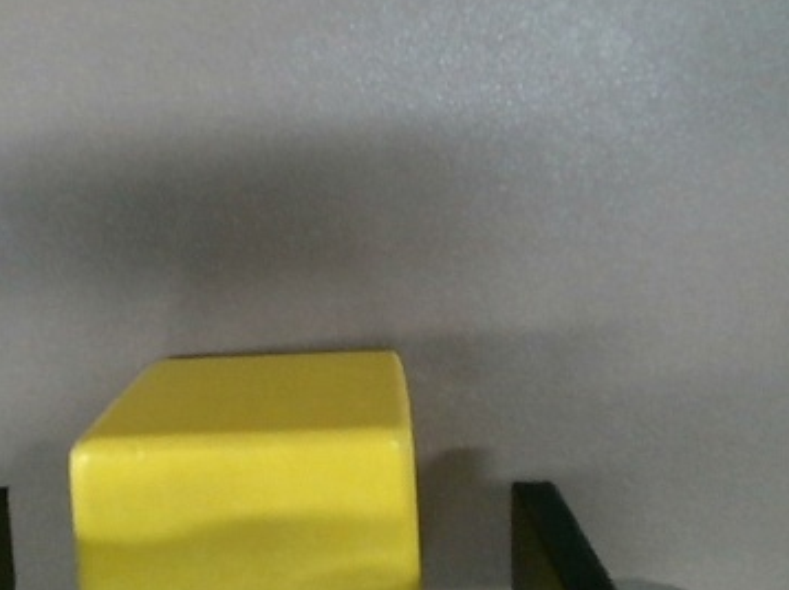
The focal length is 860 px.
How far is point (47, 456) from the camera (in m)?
0.17
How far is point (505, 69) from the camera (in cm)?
15.8
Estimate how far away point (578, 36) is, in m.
0.16
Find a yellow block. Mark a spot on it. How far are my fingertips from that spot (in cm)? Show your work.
Where the fingertips would meet: at (262, 500), depth ≈ 16.4 cm
Yellow block: at (247, 483), depth ≈ 12.3 cm
Forward = object depth − fingertip depth = 12.3 − 16.4 = -4.1 cm
Right of the fingertips ≈ 0.1 cm
Down from the fingertips ≈ -1.7 cm
Straight-line distance = √(forward² + right² + down²) = √((-4.1)² + 0.1² + (-1.7)²) = 4.4 cm
